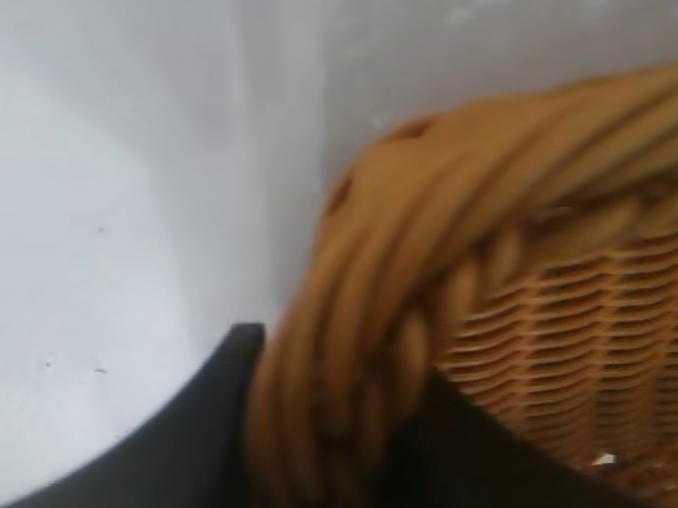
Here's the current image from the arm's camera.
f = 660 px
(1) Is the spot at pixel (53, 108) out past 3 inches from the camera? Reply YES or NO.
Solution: YES
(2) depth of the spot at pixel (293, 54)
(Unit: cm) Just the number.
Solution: 14.6
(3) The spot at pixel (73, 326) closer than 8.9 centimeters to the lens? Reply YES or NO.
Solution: NO
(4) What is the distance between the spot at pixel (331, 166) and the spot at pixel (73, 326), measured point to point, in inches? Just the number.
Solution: 2.9
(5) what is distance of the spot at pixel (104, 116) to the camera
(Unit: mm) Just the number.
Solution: 141
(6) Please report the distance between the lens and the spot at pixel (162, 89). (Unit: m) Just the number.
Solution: 0.141
